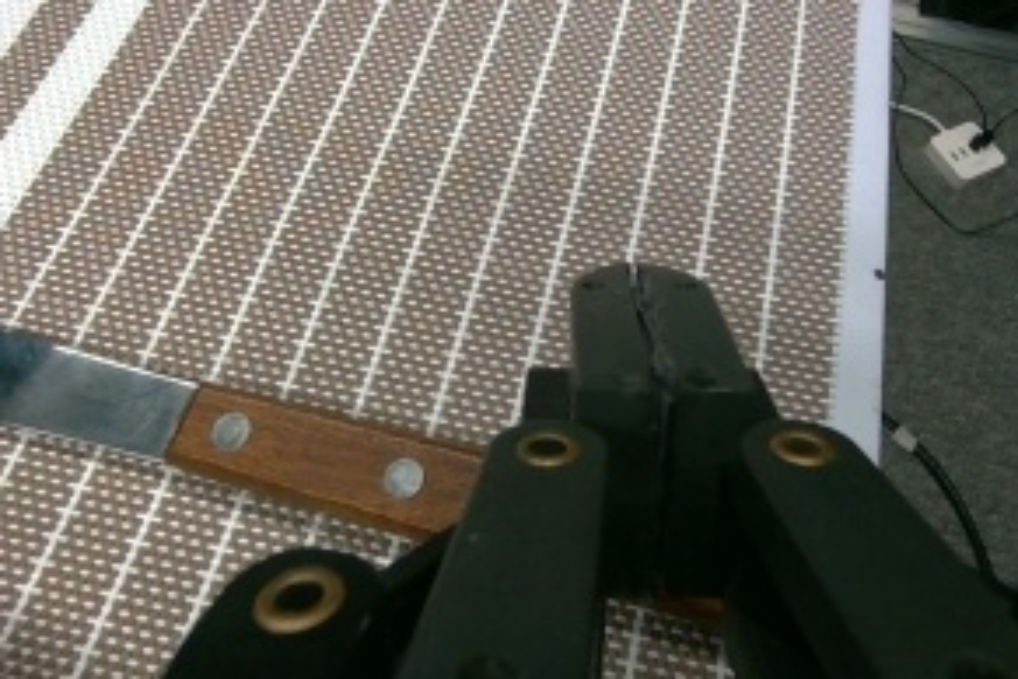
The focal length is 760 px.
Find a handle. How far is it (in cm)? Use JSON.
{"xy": [376, 474], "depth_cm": 11.1}
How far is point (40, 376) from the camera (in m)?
0.124
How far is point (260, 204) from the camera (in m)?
0.143
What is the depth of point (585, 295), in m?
0.095
